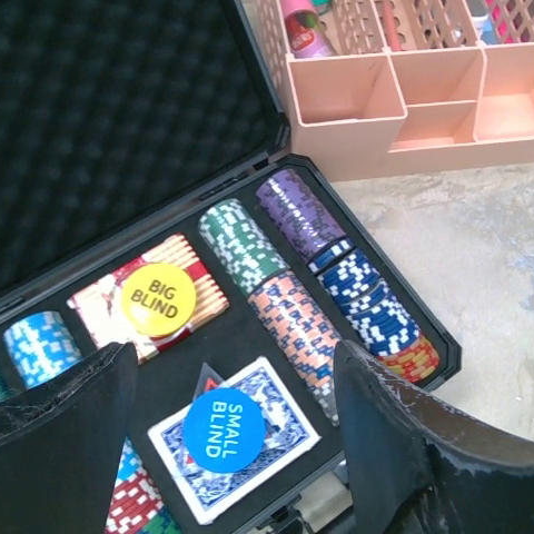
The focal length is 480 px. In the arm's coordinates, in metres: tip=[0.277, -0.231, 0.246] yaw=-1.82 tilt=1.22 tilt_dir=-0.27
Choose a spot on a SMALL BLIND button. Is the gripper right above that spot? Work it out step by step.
SMALL BLIND button: at (224, 428)
Spot straight below the gripper: (230, 410)
Gap right in the picture ≈ -0.003 m
Gap up in the picture ≈ -0.011 m
Picture right, in the arm's axes = (cos(yaw), sin(yaw)) = (cos(-1.82), sin(-1.82)) = (-0.247, -0.969)
Picture up, in the arm's axes = (-sin(yaw), cos(yaw)) = (0.969, -0.247)
Move = gap right * picture right + gap up * picture up = -0.003 * (-0.247, -0.969) + (-0.011) * (0.969, -0.247) = (-0.010, 0.006) m
Target = tip + move = (0.277, -0.231) + (-0.010, 0.006) = (0.267, -0.225) m
Distance to move = sqrt((-0.010)^2 + 0.006^2) = 0.012 m
Lined up (within 0.02 m)? 0.012 < 0.02, so yes
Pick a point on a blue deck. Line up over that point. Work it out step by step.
Blue deck: at (286, 418)
Spot straight below the gripper: (230, 410)
Gap right in the picture ≈ 0.036 m
Gap up in the picture ≈ -0.003 m
Picture right, in the arm's axes = (cos(yaw), sin(yaw)) = (cos(-1.82), sin(-1.82)) = (-0.247, -0.969)
Picture up, in the arm's axes = (-sin(yaw), cos(yaw)) = (0.969, -0.247)
Move = gap right * picture right + gap up * picture up = 0.036 * (-0.247, -0.969) + (-0.003) * (0.969, -0.247) = (-0.012, -0.034) m
Target = tip + move = (0.277, -0.231) + (-0.012, -0.034) = (0.265, -0.265) m
Distance to move = sqrt((-0.012)^2 + (-0.034)^2) = 0.036 m
Already lined up (within 0.02 m)? 0.036 >= 0.02, so no
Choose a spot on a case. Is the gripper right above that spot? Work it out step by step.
Case: at (1, 144)
Spot straight below the gripper: (230, 410)
Gap right in the picture ≈ -0.161 m
Gap up in the picture ≈ 0.170 m
Picture right, in the arm's axes = (cos(yaw), sin(yaw)) = (cos(-1.82), sin(-1.82)) = (-0.247, -0.969)
Picture up, in the arm's axes = (-sin(yaw), cos(yaw)) = (0.969, -0.247)
Move = gap right * picture right + gap up * picture up = -0.161 * (-0.247, -0.969) + 0.170 * (0.969, -0.247) = (0.204, 0.114) m
Target = tip + move = (0.277, -0.231) + (0.204, 0.114) = (0.481, -0.117) m
Distance to move = sqrt(0.204^2 + 0.114^2) = 0.234 m
Lined up (within 0.02 m)? 0.234 >= 0.02, so no
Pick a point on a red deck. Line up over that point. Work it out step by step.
Red deck: at (104, 316)
Spot straight below the gripper: (230, 410)
Gap right in the picture ≈ -0.088 m
Gap up in the picture ≈ 0.062 m
Picture right, in the arm's axes = (cos(yaw), sin(yaw)) = (cos(-1.82), sin(-1.82)) = (-0.247, -0.969)
Picture up, in the arm's axes = (-sin(yaw), cos(yaw)) = (0.969, -0.247)
Move = gap right * picture right + gap up * picture up = -0.088 * (-0.247, -0.969) + 0.062 * (0.969, -0.247) = (0.082, 0.070) m
Target = tip + move = (0.277, -0.231) + (0.082, 0.070) = (0.359, -0.161) m
Distance to move = sqrt(0.082^2 + 0.070^2) = 0.108 m
Already lined up (within 0.02 m)? 0.108 >= 0.02, so no
